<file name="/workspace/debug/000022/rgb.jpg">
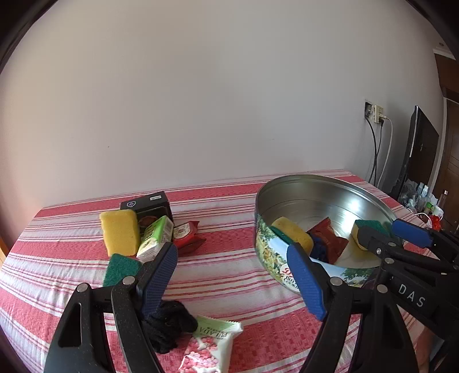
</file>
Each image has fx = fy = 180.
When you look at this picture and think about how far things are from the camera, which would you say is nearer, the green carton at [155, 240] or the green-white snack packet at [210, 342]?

The green-white snack packet

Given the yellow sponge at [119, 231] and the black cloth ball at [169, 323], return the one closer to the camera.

The black cloth ball

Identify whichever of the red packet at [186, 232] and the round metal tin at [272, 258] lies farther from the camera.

The red packet

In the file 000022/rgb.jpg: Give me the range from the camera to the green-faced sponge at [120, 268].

15.6 centimetres

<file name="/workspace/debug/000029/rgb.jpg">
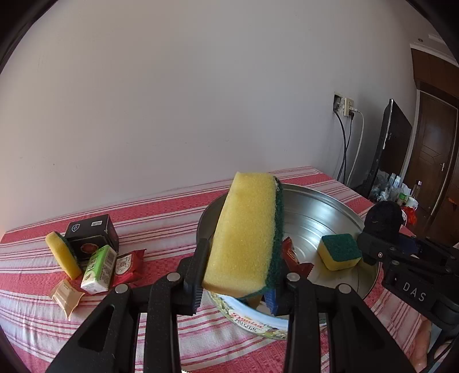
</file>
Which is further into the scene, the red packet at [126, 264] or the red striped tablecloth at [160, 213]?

The red striped tablecloth

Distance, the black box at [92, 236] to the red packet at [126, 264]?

7.4 centimetres

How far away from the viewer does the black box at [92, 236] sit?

19.9 centimetres

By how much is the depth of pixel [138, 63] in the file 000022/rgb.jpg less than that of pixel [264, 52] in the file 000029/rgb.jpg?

5.9 centimetres

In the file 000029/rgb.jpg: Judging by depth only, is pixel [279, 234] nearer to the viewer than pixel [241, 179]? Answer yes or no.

Yes

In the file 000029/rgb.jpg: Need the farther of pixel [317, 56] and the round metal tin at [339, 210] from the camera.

Pixel [317, 56]

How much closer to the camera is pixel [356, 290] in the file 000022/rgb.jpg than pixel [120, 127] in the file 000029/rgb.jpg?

24.1 centimetres

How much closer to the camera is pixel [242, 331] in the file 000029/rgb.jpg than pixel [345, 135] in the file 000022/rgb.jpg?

38.7 centimetres

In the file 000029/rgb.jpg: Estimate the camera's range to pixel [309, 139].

56.8 centimetres

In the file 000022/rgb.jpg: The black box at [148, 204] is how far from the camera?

27.5 centimetres

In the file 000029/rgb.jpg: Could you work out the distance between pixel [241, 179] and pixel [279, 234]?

4.1 centimetres

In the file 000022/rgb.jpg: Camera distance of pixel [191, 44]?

30.5 centimetres

